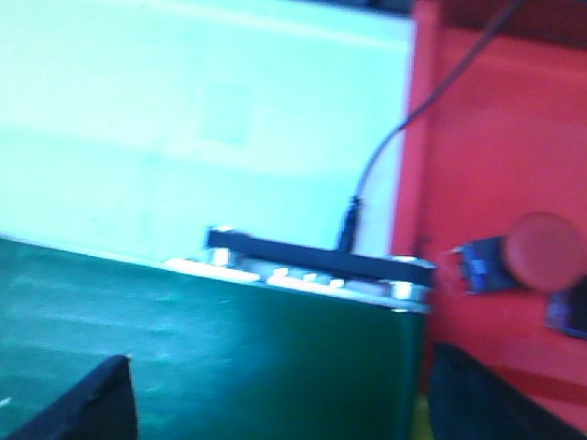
Please report the distance between the fingertips and the dark-bodied red button at (544, 247).
A: 0.327 m
B: 0.183 m
B

